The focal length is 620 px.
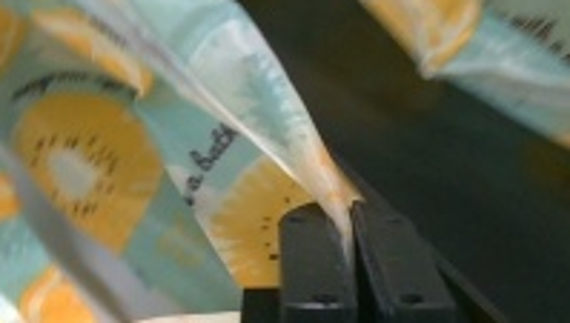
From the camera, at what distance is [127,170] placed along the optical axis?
0.545 ft

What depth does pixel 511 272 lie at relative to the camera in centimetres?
12.4

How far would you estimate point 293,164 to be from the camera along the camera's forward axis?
4.27 inches

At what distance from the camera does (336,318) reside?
7.6 centimetres

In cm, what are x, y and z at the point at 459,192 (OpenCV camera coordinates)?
(3.7, 0.7, 13.3)

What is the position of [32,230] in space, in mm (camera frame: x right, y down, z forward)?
(-70, 19, 171)

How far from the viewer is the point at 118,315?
16.4 centimetres

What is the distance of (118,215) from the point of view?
0.17 meters

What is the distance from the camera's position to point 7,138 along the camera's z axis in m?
0.17

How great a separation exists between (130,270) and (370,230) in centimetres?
9.2

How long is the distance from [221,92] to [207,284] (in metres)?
0.07

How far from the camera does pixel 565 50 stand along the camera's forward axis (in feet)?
0.53

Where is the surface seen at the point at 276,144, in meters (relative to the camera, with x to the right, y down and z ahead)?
(-0.001, -0.003, 0.109)

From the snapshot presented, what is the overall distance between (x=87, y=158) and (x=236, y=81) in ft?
0.25

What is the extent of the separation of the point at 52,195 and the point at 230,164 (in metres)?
0.07

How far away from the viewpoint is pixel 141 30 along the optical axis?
0.371 feet
